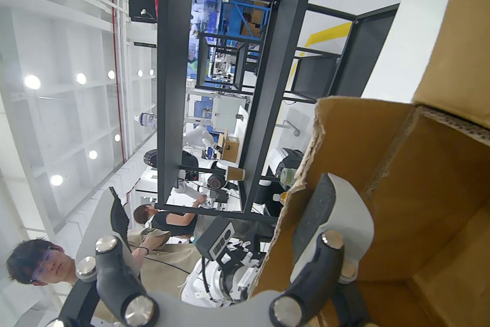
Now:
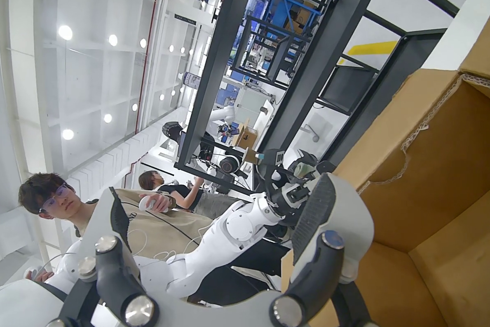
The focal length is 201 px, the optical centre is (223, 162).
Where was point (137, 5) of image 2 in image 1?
[97, 40]
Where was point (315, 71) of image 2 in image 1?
[272, 80]
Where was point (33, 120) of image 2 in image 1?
[18, 175]
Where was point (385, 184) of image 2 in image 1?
hidden
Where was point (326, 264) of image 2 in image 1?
on the gripper
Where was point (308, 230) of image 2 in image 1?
on the gripper
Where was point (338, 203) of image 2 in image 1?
on the gripper
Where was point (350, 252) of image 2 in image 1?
on the gripper
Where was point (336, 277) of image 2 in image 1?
on the gripper
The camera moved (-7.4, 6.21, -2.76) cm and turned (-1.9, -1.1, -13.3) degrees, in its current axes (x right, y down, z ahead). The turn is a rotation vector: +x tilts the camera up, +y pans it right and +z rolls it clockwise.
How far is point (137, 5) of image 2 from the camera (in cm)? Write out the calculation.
In image 1: (97, 40)
Lens distortion: too large to triangulate
Depth by eye ≈ 436.3 cm
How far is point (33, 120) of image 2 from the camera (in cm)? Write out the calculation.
In image 1: (18, 175)
Lens distortion: too large to triangulate
Depth by eye ≈ 350.6 cm
